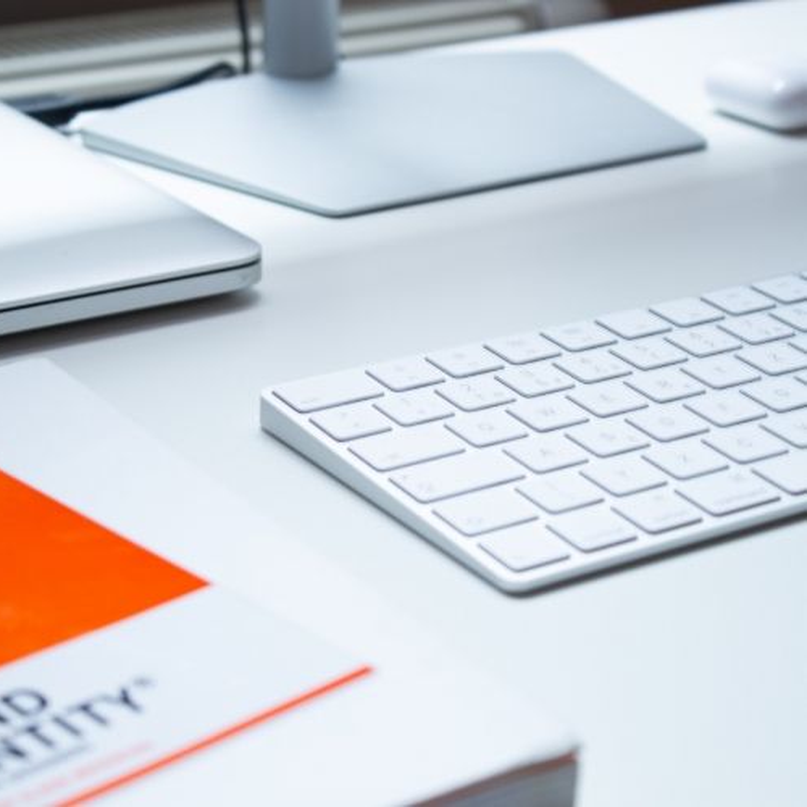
how far away is the keyboard key at pixel (x=455, y=475) from the camera in this shot
(in millimeters) Format: JSON
Answer: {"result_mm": 559}
What is the distance between the camera and the surface at (x=309, y=249), in millimeters? Format: JSON
Answer: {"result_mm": 706}
Is the camera more than 300 mm away from the surface at (x=434, y=202)? Format: JSON
Answer: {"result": true}
Which one is more in the foreground, the surface at (x=55, y=604) or the surface at (x=686, y=352)? Format: JSON
Answer: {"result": "surface at (x=55, y=604)"}
Please estimate how far the keyboard key at pixel (x=455, y=475) lies from the surface at (x=686, y=352). (in millimeters) Format: JSON
Answer: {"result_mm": 86}
Find the distance between the surface at (x=434, y=202) and the surface at (x=55, y=604). (in millimeters) Format: JSON
Answer: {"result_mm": 264}
